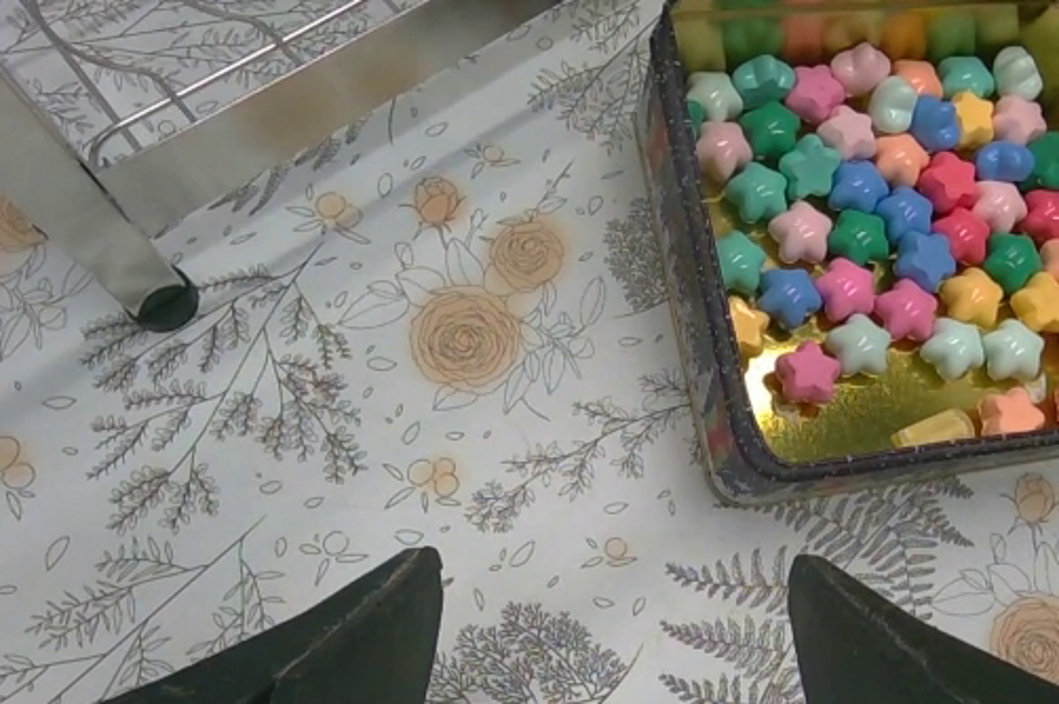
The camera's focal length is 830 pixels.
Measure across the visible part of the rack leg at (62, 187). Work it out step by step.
Actual size ≈ 2.0 cm
Opposite edges: (30, 215), (86, 167)
Size in the image = √((86 − 30)² + (215 − 167)²) = 74 px
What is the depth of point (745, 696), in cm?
28.1
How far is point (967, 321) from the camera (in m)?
0.309
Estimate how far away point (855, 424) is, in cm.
30.2
